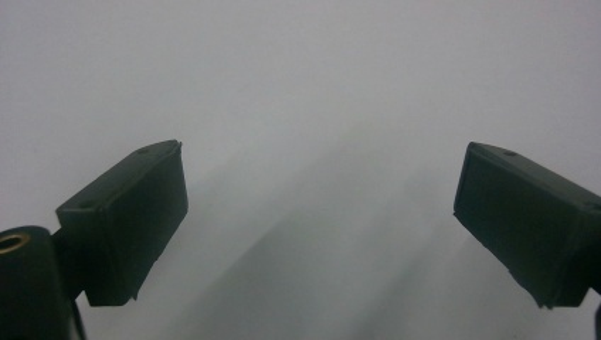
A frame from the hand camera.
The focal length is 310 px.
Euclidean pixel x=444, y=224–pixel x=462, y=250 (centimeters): 1.3
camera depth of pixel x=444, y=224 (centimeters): 12.9
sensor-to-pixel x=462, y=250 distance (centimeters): 12.8
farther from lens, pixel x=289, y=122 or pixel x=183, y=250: pixel x=289, y=122
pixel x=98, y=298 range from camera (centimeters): 6.6
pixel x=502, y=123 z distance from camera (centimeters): 15.2
